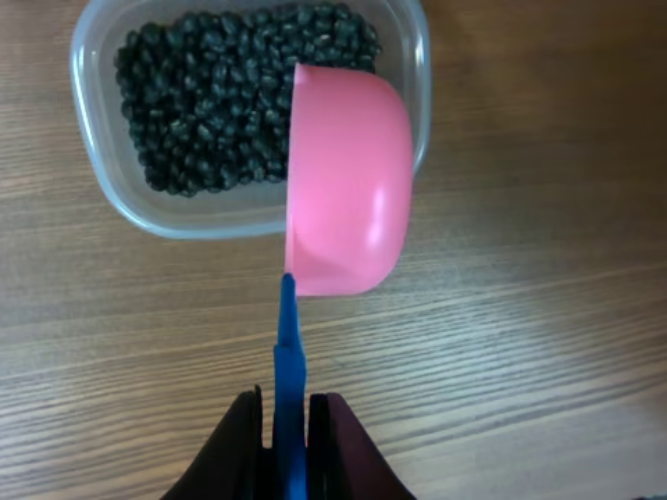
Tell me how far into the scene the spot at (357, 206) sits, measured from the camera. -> Approximately 5.8 in
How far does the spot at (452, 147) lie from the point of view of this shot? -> Approximately 12.4 in
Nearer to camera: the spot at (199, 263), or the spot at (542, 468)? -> The spot at (199, 263)
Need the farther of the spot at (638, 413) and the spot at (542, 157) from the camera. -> The spot at (638, 413)
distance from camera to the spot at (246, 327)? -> Approximately 12.6 in
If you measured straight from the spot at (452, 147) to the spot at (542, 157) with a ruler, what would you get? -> Approximately 2.8 in
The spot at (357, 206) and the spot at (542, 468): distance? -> Approximately 17.0 in
